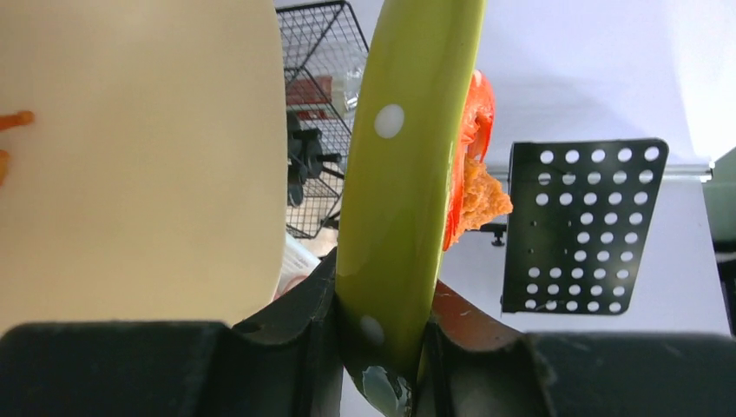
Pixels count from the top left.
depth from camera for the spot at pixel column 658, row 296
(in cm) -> 82.8cm.
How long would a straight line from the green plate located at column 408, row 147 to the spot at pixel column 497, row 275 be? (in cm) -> 93.9cm.
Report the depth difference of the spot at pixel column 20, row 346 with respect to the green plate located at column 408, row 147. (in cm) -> -5.0cm.
